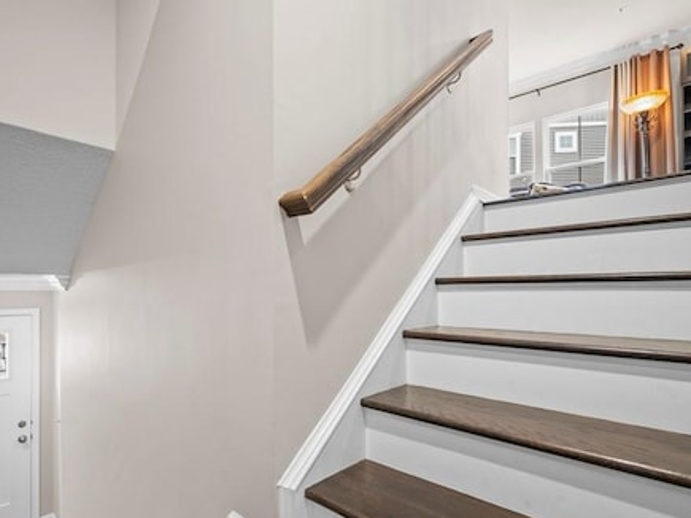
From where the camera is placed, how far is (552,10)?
4156mm

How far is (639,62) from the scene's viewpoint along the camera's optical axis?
4.73m

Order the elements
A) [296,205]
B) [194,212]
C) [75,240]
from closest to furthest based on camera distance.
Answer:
[296,205], [194,212], [75,240]

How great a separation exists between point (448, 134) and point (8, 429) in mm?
4955

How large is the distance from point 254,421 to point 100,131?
145cm

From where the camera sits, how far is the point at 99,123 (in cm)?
180

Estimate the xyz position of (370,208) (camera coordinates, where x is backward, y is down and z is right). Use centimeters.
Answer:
(-139, -15, 7)

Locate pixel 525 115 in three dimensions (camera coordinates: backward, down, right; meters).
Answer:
(-5.65, -1.70, 2.11)

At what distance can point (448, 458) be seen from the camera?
3.62ft

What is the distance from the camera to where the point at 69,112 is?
1.71 metres

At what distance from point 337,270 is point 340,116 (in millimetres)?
444

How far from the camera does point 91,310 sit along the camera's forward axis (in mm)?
2017

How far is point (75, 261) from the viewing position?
223 cm

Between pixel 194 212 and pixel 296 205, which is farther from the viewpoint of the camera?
pixel 194 212

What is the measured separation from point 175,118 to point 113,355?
104 centimetres

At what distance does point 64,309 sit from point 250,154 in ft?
6.22

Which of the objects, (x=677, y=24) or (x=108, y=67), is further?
(x=677, y=24)

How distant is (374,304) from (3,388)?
460cm

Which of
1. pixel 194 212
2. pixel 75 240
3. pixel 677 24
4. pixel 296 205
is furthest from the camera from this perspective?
pixel 677 24

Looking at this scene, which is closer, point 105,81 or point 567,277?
point 567,277

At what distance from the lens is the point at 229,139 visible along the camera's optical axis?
1.20m

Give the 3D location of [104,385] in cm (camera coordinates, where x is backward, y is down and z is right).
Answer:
(-185, 57, -109)

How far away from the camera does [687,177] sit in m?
1.63
